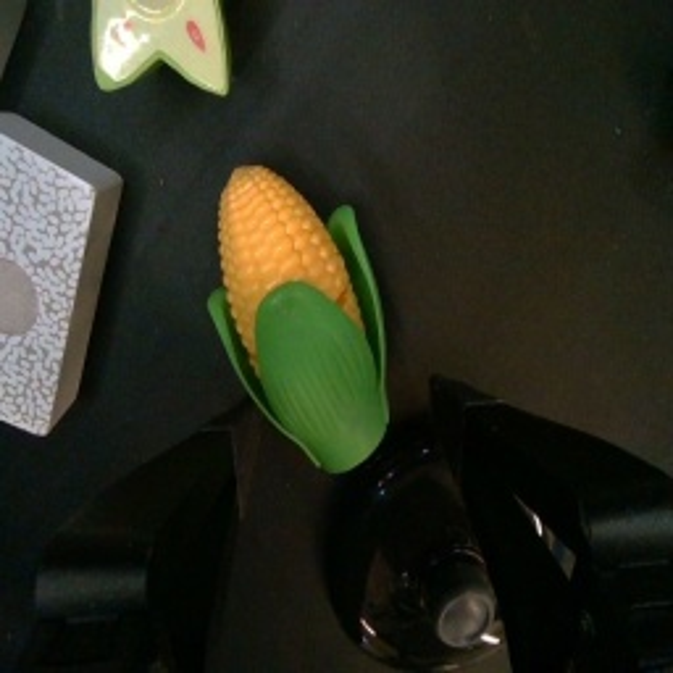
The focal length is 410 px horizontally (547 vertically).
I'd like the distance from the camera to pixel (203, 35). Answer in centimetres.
9.9 cm
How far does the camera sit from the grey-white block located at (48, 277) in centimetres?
12.3 cm
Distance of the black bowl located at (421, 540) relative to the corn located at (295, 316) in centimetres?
10.8 cm
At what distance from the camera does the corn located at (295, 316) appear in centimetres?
11.2 cm
